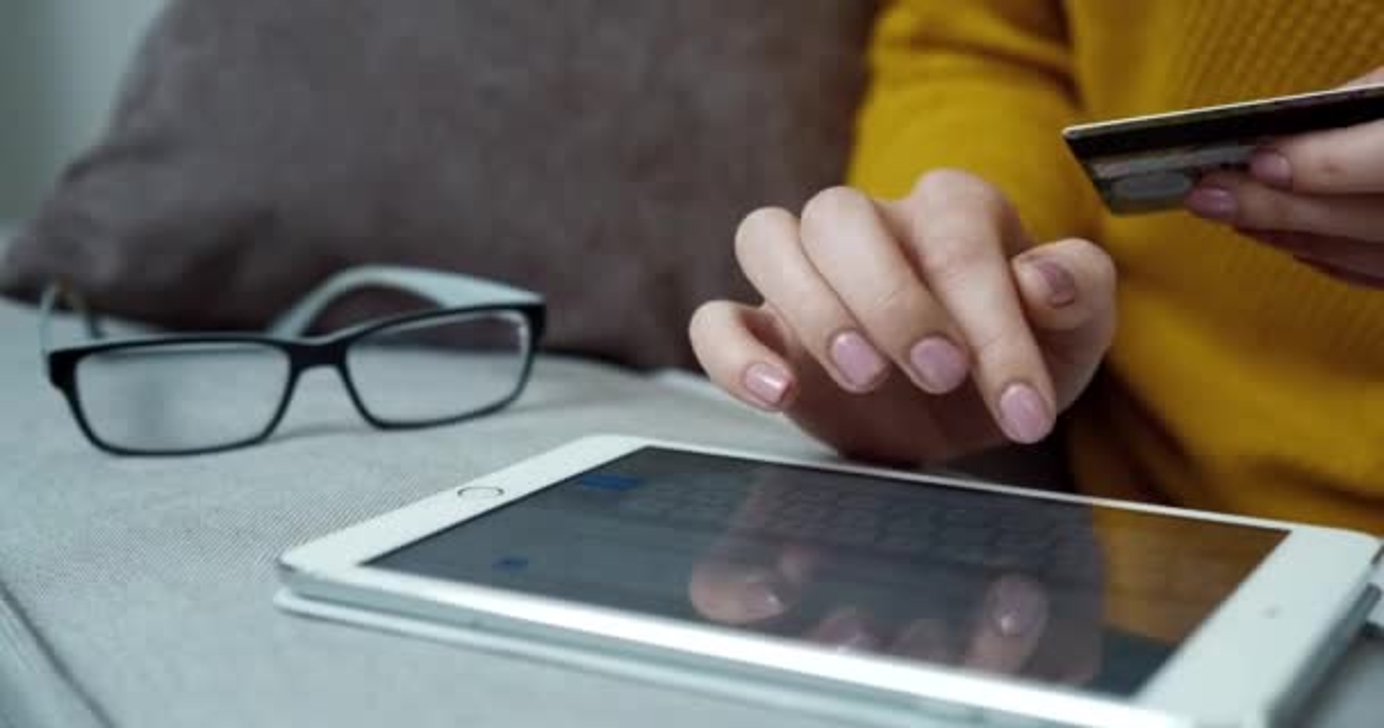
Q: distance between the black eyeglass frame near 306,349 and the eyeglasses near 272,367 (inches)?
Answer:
2.1 in
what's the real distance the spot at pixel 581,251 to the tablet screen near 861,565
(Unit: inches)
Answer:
10.3 in
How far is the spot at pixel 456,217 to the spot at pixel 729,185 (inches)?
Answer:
3.4 in
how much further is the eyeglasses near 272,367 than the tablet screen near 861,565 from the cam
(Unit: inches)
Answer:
7.9 in
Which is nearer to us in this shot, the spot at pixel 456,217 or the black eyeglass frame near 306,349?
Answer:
the black eyeglass frame near 306,349
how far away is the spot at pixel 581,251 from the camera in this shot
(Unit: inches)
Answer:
24.6 in
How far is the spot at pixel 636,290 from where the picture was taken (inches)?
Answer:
24.4 in
